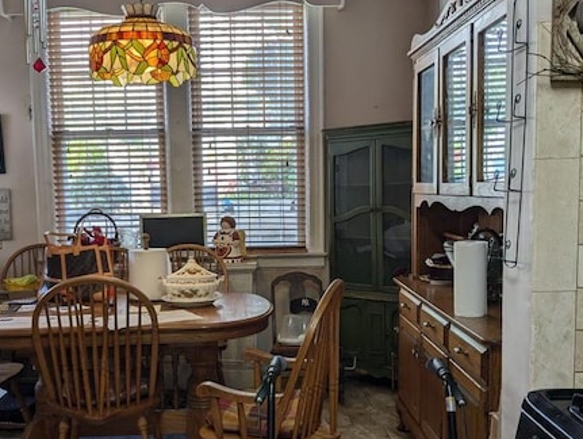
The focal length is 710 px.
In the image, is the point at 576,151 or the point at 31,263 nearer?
the point at 576,151

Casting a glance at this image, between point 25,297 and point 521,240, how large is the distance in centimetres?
315

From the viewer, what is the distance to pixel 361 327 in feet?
15.0

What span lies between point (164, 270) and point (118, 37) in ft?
3.77

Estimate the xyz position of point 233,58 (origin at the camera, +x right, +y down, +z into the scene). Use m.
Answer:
(-0.40, -1.09, 4.89)

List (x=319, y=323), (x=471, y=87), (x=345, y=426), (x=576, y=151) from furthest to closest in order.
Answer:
(x=345, y=426), (x=471, y=87), (x=319, y=323), (x=576, y=151)

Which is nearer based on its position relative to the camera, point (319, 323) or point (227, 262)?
point (319, 323)

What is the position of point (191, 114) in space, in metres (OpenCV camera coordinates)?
(-0.69, -0.72, 4.90)

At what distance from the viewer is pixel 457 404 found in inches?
72.6

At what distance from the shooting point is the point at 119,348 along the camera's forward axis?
3.04m

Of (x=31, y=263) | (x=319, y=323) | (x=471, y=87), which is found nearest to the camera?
(x=319, y=323)

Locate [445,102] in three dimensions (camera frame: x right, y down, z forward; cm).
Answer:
(71, -54, 341)

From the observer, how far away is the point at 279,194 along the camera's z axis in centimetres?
499

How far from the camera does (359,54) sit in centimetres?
488

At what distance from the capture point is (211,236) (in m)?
4.93

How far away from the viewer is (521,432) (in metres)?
1.55

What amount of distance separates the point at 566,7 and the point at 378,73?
3092 millimetres

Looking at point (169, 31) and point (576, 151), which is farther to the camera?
point (169, 31)

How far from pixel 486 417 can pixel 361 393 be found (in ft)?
6.99

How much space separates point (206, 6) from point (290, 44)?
620 millimetres

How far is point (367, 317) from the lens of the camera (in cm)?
455

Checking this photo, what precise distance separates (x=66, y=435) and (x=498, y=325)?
188cm

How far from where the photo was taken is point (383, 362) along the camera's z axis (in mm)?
4522
